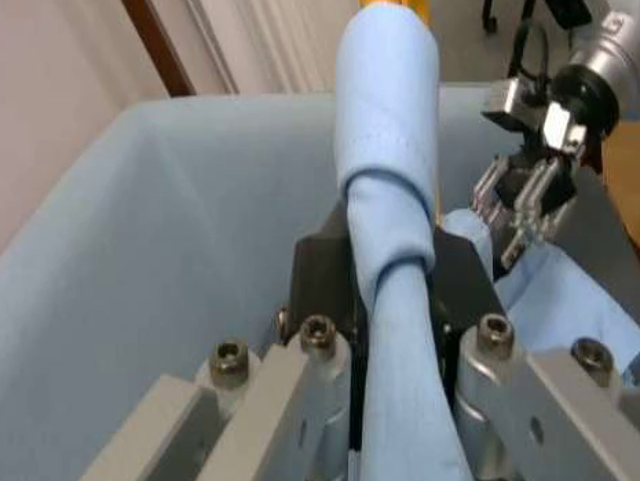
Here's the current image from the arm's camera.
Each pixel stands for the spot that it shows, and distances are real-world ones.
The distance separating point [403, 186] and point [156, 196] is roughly 0.662 m.
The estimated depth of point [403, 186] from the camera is 0.124 m.
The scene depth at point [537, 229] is 0.402 m.
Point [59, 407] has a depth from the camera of 0.503 m.
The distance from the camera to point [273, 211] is 0.780 m.
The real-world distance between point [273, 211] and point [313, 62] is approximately 0.584 m.
